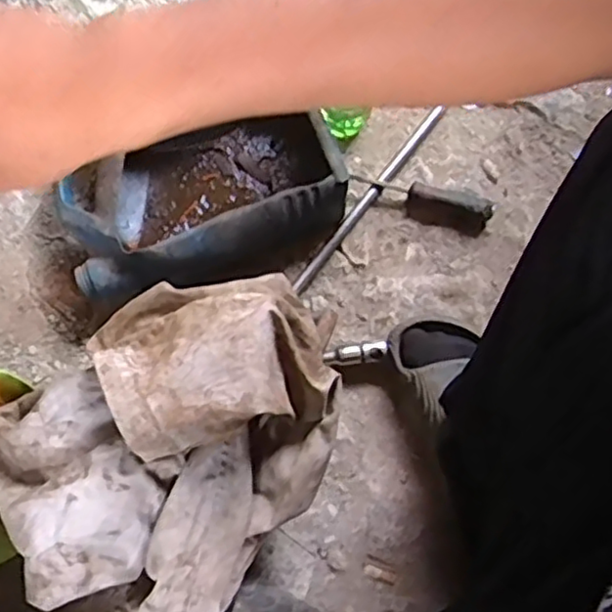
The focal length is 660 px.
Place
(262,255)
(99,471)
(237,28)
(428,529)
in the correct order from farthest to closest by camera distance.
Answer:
(262,255), (428,529), (99,471), (237,28)

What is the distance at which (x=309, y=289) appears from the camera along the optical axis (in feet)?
2.515

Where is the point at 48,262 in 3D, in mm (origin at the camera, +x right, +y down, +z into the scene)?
(-304, -51, 774)

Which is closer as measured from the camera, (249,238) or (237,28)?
(237,28)

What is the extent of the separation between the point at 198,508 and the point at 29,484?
15.3 centimetres

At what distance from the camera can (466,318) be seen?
2.434ft

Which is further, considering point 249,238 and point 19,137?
point 249,238

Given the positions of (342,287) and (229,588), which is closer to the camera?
(229,588)

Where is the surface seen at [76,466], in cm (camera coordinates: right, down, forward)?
(-18.9, 13.3, 54.0)

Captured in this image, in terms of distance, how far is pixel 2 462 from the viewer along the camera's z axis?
0.600 meters

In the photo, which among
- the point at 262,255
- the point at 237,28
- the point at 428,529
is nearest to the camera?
the point at 237,28

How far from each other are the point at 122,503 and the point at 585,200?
0.414 metres

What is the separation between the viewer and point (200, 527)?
563 mm

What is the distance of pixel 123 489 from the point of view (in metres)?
0.537

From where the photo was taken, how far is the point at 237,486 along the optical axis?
1.923ft

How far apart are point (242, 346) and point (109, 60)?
30.2 cm

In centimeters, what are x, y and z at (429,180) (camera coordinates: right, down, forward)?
(14.8, -15.1, 80.3)

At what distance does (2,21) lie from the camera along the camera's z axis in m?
0.284

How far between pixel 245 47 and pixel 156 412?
0.323 meters

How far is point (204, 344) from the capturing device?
21.60 inches

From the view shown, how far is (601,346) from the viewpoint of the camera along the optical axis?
1.160ft

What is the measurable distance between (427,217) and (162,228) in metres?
0.315

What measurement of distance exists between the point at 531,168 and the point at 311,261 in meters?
0.294
